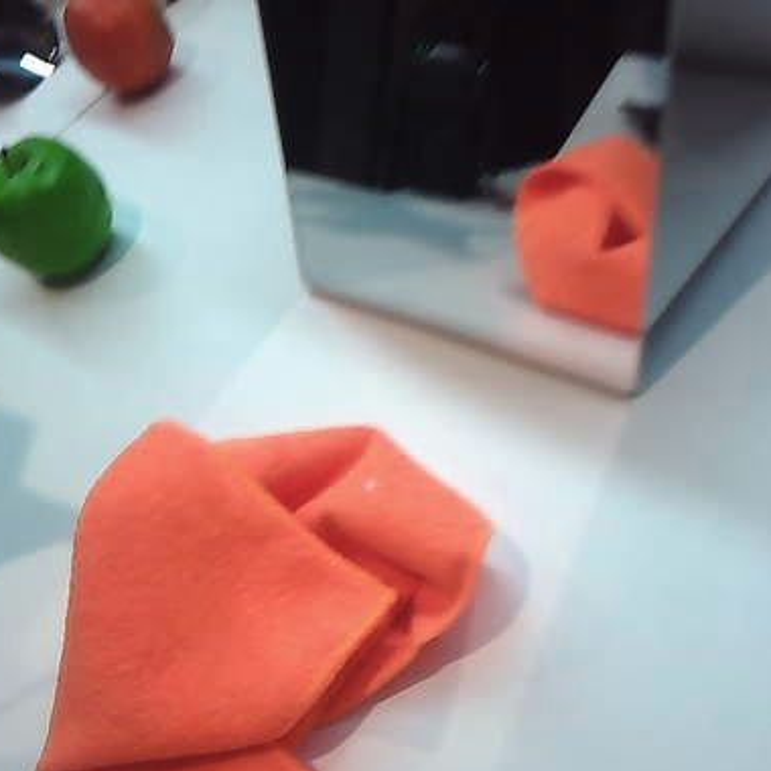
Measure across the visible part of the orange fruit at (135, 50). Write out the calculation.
True size ≈ 7.1 cm
Opposite edges: (72, 50), (173, 50)
Apparent size = 173 - 72 = 101 px
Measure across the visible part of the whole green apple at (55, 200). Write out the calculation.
True size ≈ 7.7 cm
Opposite edges: (2, 255), (92, 164)
Apparent size = sqrt((92 - 2)^2 + (255 - 164)^2) = 128 px
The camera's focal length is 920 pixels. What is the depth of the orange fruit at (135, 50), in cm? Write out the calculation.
Depth = focal length * true size / apparent size = 920 * 7.1 / 101 = 64.7 cm
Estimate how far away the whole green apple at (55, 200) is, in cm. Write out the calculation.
Depth = focal length * true size / apparent size = 920 * 7.7 / 128 = 55.3 cm
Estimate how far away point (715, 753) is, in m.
0.314
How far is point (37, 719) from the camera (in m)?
0.411
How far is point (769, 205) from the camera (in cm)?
44.1
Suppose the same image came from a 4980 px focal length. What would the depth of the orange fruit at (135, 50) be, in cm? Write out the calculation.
Depth = focal length * true size / apparent size = 4980 * 7.1 / 101 = 350.1 cm
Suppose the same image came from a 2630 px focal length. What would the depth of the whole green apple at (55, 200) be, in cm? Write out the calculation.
Depth = focal length * true size / apparent size = 2630 * 7.7 / 128 = 158.2 cm
